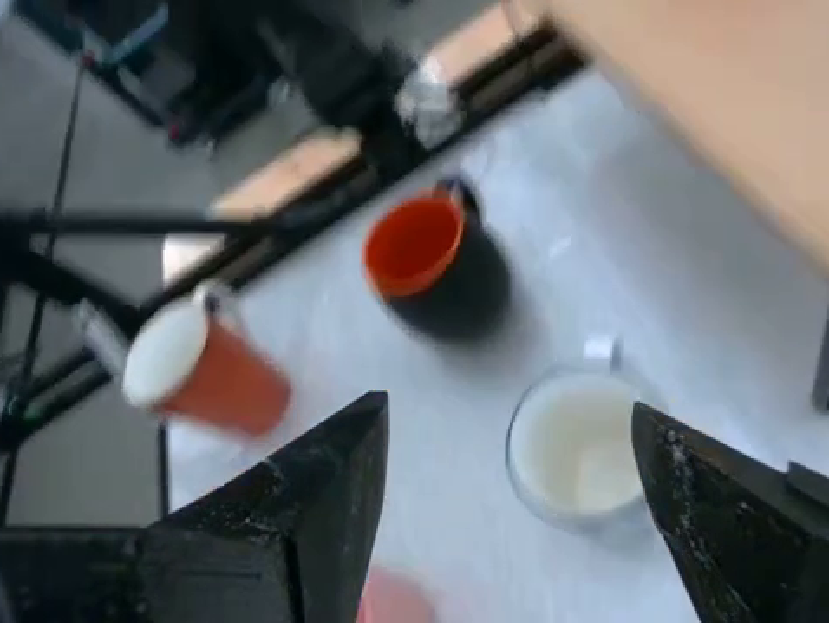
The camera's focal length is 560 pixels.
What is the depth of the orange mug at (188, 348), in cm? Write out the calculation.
Physical span ~ 12.7 cm
Opposite edges: (137, 335), (283, 373)
Apparent span = sqrt((283 - 137)**2 + (373 - 335)**2) = 151 px
Distance from the camera = focal length * physical span / apparent span = 560 * 12.7 / 151 = 47.1 cm
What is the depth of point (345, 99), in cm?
52.5
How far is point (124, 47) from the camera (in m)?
2.177
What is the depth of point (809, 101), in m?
0.278
